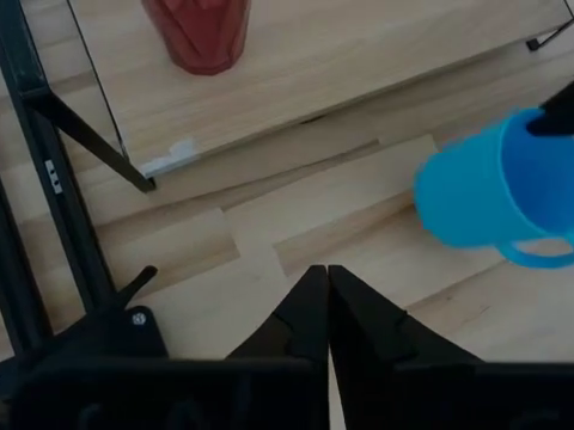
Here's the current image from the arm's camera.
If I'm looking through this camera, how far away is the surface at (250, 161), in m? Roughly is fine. Estimated at 0.34 metres.
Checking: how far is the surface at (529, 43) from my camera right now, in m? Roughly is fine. Approximately 0.38 metres.
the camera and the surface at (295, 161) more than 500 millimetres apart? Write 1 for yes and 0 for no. 0
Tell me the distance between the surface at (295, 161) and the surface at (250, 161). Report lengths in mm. The distance is about 40 millimetres.
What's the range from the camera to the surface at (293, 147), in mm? Somewhere near 347 millimetres.
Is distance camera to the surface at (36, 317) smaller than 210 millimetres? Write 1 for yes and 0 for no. 0
